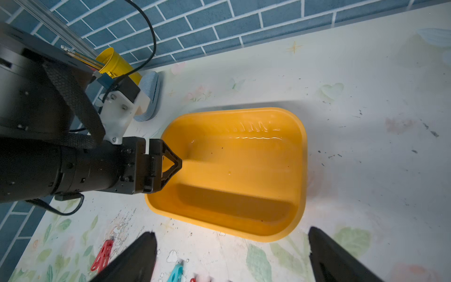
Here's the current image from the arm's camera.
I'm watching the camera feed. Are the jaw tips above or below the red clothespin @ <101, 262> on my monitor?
above
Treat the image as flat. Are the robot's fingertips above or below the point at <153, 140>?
below
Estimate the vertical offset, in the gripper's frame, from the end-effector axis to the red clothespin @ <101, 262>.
down by 24.4 centimetres
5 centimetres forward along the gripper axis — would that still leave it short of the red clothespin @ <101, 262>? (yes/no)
yes
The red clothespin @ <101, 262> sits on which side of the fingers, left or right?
left
